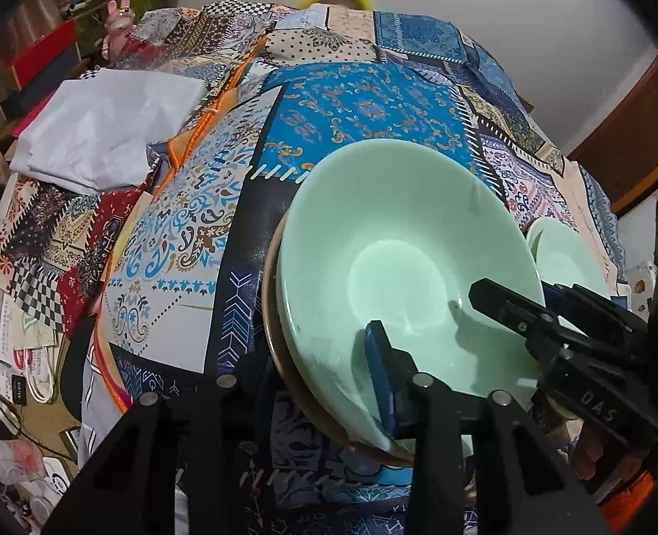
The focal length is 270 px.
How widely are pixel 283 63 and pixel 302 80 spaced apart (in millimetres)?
273

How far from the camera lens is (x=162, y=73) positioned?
339mm

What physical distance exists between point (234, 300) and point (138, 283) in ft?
0.267

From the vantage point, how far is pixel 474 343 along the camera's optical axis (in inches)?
5.44

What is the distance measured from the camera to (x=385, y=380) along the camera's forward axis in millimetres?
82

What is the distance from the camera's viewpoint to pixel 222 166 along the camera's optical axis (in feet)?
0.588

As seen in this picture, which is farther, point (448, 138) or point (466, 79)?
point (466, 79)

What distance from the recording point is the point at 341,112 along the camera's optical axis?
0.218m

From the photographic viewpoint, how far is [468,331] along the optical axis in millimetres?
143

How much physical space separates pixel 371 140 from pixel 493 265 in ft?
0.338

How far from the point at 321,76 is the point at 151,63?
585mm

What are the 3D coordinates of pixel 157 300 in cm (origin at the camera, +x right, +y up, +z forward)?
(-10.4, -2.1, 13.8)

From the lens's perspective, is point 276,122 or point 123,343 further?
point 276,122

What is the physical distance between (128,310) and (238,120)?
0.196 m

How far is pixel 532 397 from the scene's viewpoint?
9.6 cm

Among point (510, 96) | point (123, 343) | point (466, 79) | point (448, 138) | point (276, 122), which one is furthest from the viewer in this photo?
point (510, 96)

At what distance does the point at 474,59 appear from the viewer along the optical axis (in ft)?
1.586

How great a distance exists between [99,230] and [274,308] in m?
0.312

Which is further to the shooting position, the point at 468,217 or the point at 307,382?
the point at 468,217

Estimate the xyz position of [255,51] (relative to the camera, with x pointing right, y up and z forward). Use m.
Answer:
(-0.137, 0.404, 0.368)

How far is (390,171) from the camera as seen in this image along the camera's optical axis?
0.428ft

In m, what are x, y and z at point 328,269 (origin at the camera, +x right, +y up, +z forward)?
(0.000, -0.001, 0.127)

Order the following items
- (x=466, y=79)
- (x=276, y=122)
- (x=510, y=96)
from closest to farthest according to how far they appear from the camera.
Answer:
(x=276, y=122) < (x=466, y=79) < (x=510, y=96)
